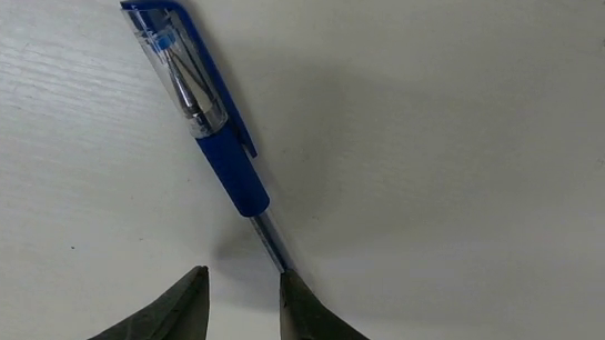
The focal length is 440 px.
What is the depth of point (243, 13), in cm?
10.0
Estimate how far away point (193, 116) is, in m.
0.112
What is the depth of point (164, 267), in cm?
15.6
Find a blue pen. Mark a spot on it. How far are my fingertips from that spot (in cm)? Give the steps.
Where the fingertips would meet: at (242, 277), depth ≈ 14.9 cm
Blue pen: at (167, 35), depth ≈ 9.9 cm
Ahead = object depth - fingertip depth = 9.9 - 14.9 = -5.0 cm
Right of the fingertips ≈ -1.5 cm
Down from the fingertips ≈ -6.2 cm
Distance = sqrt(ahead^2 + right^2 + down^2) = sqrt((-5.0)^2 + (-1.5)^2 + (-6.2)^2) = 8.1 cm
